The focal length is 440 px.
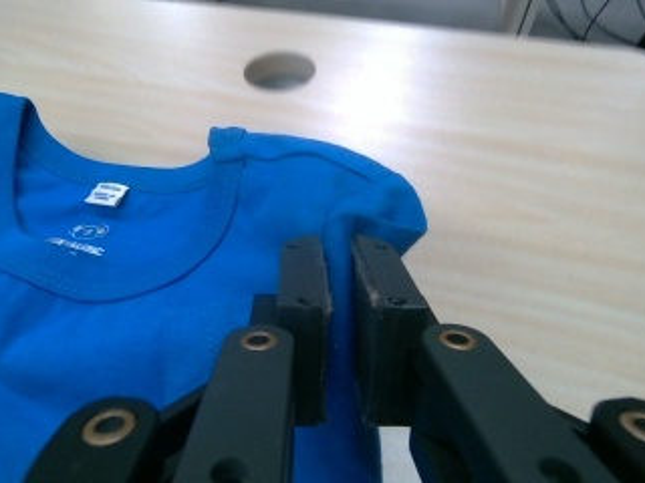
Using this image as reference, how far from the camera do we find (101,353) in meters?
0.14

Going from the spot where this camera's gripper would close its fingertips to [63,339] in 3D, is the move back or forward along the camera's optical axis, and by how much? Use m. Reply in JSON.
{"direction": "forward", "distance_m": 0.030}

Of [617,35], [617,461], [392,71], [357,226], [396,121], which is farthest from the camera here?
[617,35]

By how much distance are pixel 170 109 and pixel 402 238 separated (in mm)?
204

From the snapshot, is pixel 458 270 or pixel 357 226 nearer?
pixel 357 226

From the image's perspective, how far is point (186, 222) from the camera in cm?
18.0

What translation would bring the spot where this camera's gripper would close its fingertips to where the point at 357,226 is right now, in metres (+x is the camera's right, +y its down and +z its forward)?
(0.008, -0.011, 0.007)

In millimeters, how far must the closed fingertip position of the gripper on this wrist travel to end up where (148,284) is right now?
83

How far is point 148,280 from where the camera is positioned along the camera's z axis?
0.16 metres

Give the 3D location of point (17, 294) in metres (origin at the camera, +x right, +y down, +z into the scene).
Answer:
(-0.117, 0.020, 0.159)

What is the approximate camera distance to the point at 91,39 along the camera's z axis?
13.03 inches

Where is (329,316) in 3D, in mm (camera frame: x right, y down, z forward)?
(1, 14, 80)

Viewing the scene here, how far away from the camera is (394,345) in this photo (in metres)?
0.08

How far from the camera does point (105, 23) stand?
1.139 feet

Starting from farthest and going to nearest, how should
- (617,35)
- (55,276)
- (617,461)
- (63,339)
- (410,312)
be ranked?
1. (617,35)
2. (55,276)
3. (63,339)
4. (410,312)
5. (617,461)

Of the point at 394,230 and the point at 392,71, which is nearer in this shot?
the point at 394,230

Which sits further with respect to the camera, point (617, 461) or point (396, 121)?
point (396, 121)

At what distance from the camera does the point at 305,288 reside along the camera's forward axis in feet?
0.27

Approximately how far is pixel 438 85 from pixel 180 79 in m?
0.17

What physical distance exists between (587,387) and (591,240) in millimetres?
74

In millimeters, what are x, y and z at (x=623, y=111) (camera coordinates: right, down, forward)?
(178, -77, 270)

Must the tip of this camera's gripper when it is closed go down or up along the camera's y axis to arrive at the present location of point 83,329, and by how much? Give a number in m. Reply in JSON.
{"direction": "down", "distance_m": 0.024}

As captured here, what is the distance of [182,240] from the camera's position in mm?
174

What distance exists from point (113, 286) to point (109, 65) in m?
0.22

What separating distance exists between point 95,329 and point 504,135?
23.2 cm

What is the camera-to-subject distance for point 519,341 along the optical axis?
0.18 m

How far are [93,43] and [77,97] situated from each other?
0.07 m
